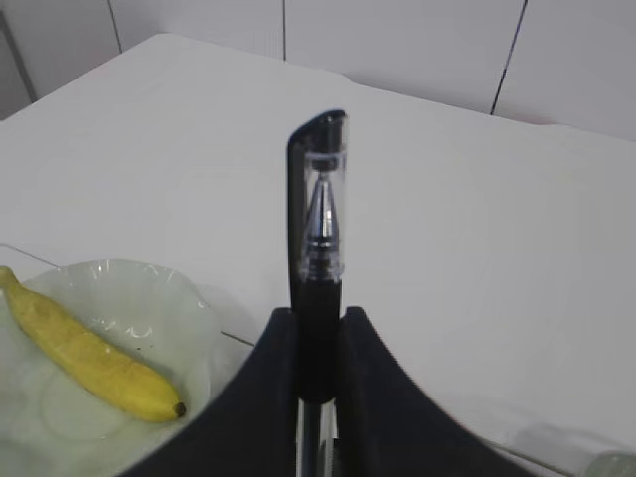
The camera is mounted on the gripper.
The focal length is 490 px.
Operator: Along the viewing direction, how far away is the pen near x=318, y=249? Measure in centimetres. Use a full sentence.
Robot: Relative to the camera, the pen near x=318, y=249 sits at a depth of 10.6 centimetres.
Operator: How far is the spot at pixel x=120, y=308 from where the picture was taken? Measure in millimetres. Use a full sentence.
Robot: In this image, the depth of the spot at pixel x=120, y=308 is roughly 479 millimetres.
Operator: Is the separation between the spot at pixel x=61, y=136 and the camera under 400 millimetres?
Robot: No.
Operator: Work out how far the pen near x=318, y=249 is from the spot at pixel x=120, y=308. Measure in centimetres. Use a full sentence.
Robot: The real-world distance between the pen near x=318, y=249 and the spot at pixel x=120, y=308 is approximately 42.8 centimetres.
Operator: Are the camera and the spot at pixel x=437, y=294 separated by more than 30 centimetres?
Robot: Yes.
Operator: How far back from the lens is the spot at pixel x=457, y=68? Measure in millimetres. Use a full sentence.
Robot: The spot at pixel x=457, y=68 is at a depth of 840 millimetres.
